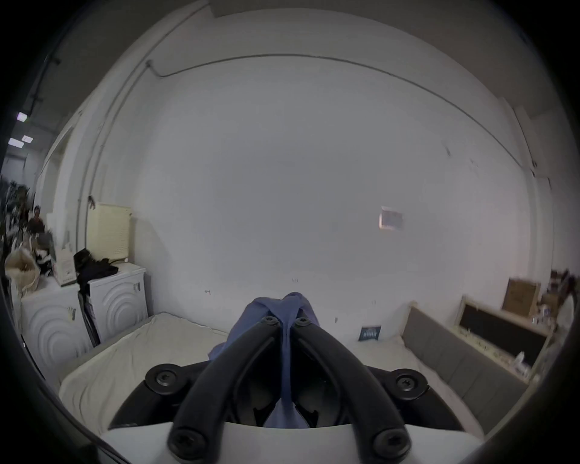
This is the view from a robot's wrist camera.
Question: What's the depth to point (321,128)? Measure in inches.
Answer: Around 44.7 in.

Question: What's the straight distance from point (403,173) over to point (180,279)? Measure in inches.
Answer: My estimate is 77.5 in.

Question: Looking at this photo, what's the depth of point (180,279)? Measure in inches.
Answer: Looks like 45.9 in.

